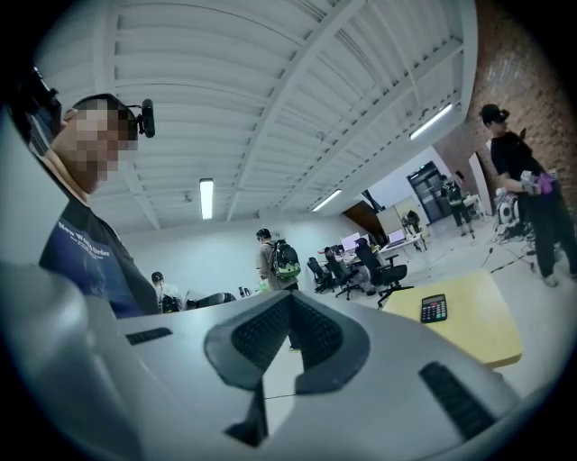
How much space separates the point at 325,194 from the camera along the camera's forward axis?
444.1 centimetres

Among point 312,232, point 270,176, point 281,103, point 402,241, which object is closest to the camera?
point 281,103

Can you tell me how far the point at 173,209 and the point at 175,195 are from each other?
0.50 metres

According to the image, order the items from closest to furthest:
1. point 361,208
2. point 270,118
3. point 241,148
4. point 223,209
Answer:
1. point 270,118
2. point 241,148
3. point 223,209
4. point 361,208

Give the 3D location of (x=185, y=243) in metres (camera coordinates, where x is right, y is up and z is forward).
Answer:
(-2.440, -0.378, 2.719)

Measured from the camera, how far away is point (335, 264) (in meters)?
2.81

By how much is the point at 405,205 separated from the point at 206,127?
6596 millimetres

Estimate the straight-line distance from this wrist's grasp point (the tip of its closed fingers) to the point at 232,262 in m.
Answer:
3.37

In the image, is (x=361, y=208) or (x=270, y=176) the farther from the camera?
(x=361, y=208)

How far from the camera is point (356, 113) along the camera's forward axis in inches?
66.39

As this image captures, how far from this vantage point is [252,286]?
10.048 feet

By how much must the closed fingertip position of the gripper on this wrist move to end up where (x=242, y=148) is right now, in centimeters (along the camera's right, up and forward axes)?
(-69.3, 124.0, 170.6)

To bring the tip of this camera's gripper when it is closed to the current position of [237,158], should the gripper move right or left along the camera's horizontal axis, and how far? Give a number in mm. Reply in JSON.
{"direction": "left", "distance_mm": 823}

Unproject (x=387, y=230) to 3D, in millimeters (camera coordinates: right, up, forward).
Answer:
(4275, -116, 5255)

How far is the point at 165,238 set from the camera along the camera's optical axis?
2.52 metres

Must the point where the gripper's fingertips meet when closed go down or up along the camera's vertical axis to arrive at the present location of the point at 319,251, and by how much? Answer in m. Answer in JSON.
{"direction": "down", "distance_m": 0.499}

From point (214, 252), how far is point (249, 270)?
952 millimetres

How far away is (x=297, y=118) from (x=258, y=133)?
603 millimetres

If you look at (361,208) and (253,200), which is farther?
(361,208)

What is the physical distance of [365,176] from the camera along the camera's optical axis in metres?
3.74

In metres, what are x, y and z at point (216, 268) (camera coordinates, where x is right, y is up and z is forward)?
(-1.681, -0.954, 2.852)

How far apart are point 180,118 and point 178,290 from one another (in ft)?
7.24

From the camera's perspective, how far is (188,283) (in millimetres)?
2427

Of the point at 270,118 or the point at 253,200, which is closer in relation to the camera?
the point at 270,118

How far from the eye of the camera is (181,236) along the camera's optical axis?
2733 mm

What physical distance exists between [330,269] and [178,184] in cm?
346.3

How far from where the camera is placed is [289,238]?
4141mm
